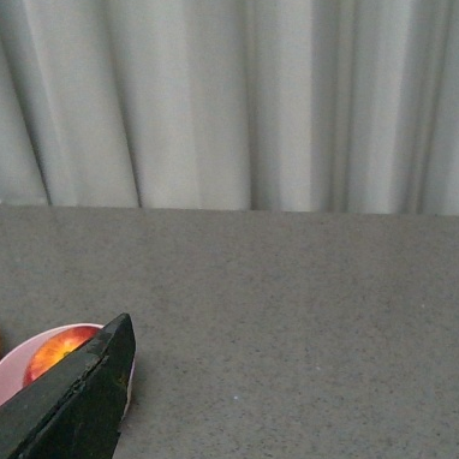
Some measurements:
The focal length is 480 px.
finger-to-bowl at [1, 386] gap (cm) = 40.5
